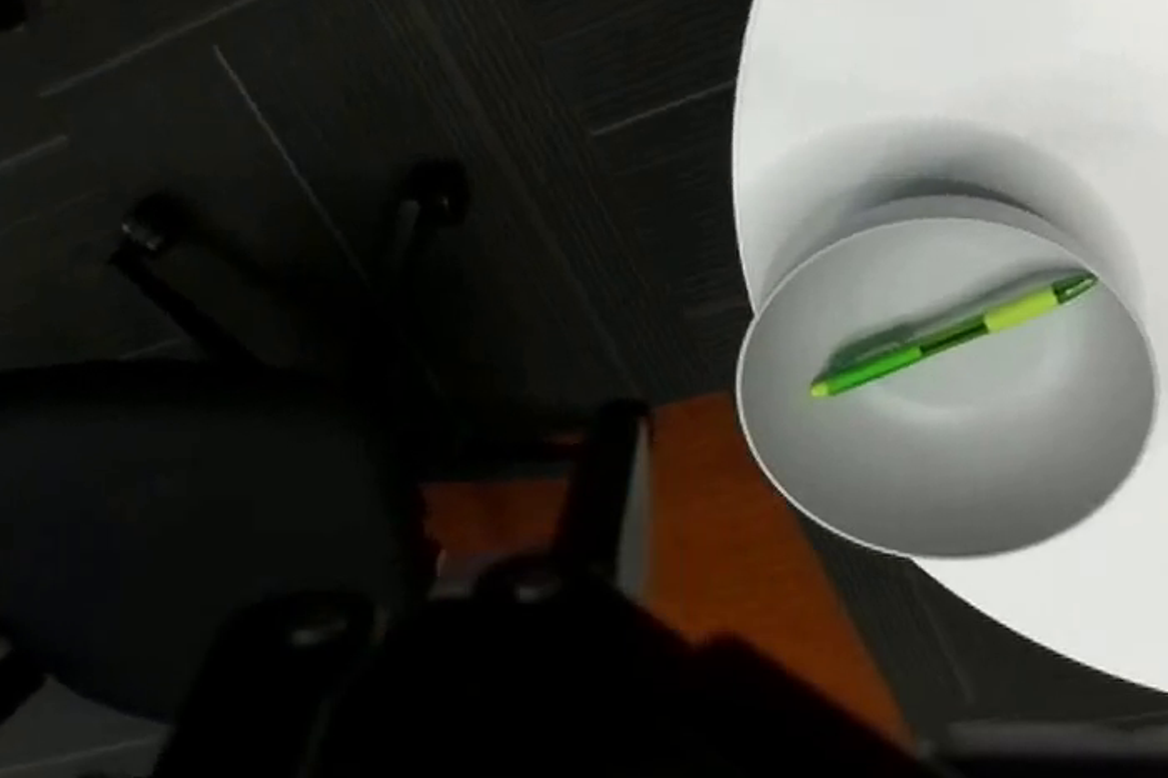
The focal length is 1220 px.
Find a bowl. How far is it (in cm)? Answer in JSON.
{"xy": [968, 493], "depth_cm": 54.3}
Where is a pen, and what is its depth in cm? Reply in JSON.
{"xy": [950, 337], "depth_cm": 52.9}
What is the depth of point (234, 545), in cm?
111.5
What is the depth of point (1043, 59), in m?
0.483
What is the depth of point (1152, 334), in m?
0.538
